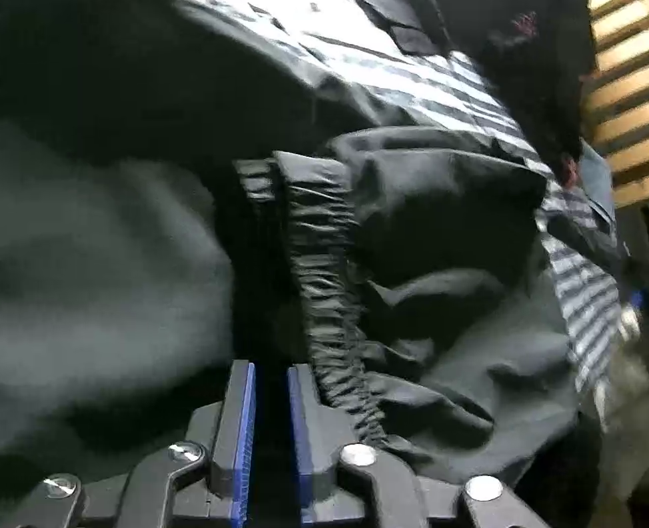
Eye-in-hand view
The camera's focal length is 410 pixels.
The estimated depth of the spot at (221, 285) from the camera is 14.0cm.
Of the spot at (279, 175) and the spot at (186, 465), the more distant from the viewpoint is the spot at (279, 175).
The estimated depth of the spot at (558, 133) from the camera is 44.1cm.
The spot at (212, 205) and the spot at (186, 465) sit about 9.8cm from each other.
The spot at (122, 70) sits 12.5cm from the camera.
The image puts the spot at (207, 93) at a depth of 14.4cm.
